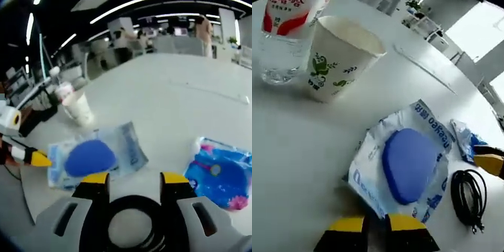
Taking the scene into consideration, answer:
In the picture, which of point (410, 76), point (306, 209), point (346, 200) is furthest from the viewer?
point (410, 76)

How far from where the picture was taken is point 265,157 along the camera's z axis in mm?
103

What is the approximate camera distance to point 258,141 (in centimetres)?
10.5

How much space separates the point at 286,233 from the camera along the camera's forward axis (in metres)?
0.08

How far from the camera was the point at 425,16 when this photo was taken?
2.44 meters

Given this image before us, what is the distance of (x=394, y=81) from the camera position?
28.8cm

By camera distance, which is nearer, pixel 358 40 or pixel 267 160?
pixel 267 160

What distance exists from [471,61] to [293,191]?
176.4 cm

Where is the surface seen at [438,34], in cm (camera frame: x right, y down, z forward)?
(129.4, -202.1, 280.6)

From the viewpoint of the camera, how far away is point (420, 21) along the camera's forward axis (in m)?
2.54

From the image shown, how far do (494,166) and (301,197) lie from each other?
9.20 inches

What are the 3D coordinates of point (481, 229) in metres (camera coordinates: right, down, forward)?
(0.185, 0.174, 0.186)

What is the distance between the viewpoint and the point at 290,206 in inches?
3.72

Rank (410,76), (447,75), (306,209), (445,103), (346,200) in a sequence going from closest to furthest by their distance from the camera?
(306,209) < (346,200) < (410,76) < (445,103) < (447,75)

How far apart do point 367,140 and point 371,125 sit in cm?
3.4

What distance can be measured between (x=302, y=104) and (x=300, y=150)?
53mm

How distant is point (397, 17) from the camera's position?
8.572ft

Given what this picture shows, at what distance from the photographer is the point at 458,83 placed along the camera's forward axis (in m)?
0.69

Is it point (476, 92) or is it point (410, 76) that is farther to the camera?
point (476, 92)

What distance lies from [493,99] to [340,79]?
112.45 inches

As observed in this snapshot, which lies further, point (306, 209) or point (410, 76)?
point (410, 76)

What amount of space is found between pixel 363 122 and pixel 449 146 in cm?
14.2

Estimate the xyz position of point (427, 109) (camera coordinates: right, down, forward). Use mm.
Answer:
(78, -28, 239)
